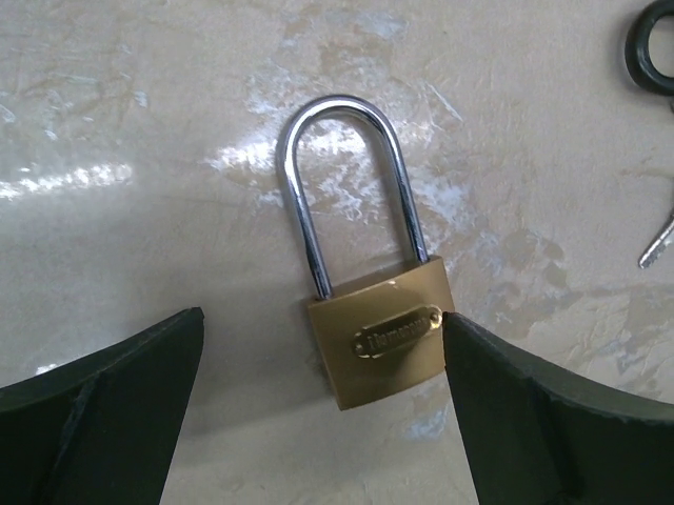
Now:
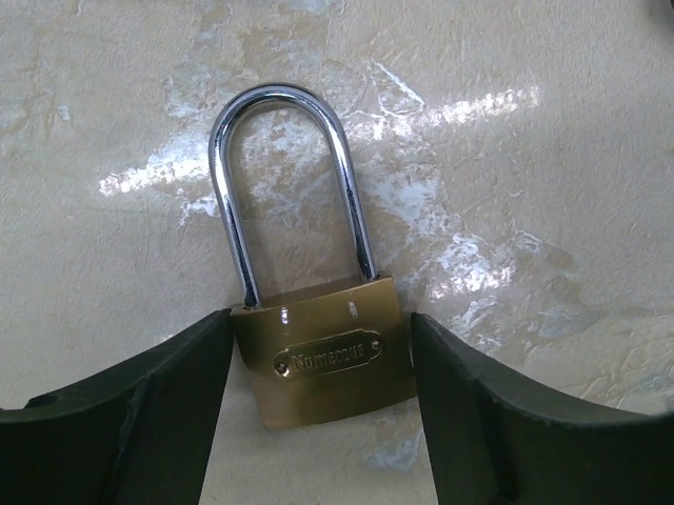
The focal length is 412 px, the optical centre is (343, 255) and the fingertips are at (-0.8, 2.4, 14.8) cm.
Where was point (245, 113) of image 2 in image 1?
[319, 116]
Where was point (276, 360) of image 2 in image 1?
[354, 341]
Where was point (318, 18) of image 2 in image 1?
[385, 41]
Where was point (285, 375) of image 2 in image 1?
[361, 354]
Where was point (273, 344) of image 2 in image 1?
[350, 327]
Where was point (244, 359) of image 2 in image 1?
[323, 343]
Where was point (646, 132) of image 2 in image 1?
[608, 157]
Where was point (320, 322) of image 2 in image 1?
[388, 303]
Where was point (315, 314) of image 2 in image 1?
[384, 295]
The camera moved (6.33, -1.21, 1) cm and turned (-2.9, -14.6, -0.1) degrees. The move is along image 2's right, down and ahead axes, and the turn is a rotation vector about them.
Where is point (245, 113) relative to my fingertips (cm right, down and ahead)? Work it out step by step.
Match in image 1: (319, 116)
Lens distortion: small
With the camera's turn undone = (319, 116) rotated by (2.9, 14.6, 0.1) degrees = (426, 90)
Shift in x = 426 - 245 = 181 px
Pixels from centre = 426 - 343 = 83 px
Depth = (focal length · move right - pixels from centre · move ahead) / shift = (412 · 6.33 - 83 · 1) / 181 = (2607.96 - 83) / 181 = 2524.96 / 181 = 14.0 cm
Right of the camera = (x - centre x) · depth / focal length = (245 - 343) · 14.0 / 412 = -3.3 cm
Down from the camera = (y - centre y) · depth / focal length = (113 - 255) · 14.0 / 412 = -4.8 cm
From the fingertips = (right, down, depth) - fingertips = (-3.3, -4.8, 14.0) - (-0.8, 2.4, 14.8) = (-2.5, -7.2, -0.8) cm
Between the fingers? no
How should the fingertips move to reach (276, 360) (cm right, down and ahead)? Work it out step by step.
Match in image 1: (354, 341)
Lens distortion: small
With the camera's turn undone = (354, 341) rotated by (2.9, 14.6, 0.1) degrees = (461, 322)
Shift in x = 461 - 276 = 185 px
Pixels from centre = 461 - 343 = 118 px
Depth = (focal length · move right - pixels from centre · move ahead) / shift = (412 · 6.33 - 118 · 1) / 185 = (2607.96 - 118) / 185 = 2489.96 / 185 = 13.5 cm
Right of the camera = (x - centre x) · depth / focal length = (276 - 343) · 13.5 / 412 = -2.2 cm
Down from the camera = (y - centre y) · depth / focal length = (360 - 255) · 13.5 / 412 = 3.4 cm
From the fingertips = (right, down, depth) - fingertips = (-2.2, 3.4, 13.5) - (-0.8, 2.4, 14.8) = (-1.4, 1.0, -1.3) cm
Between the fingers? yes
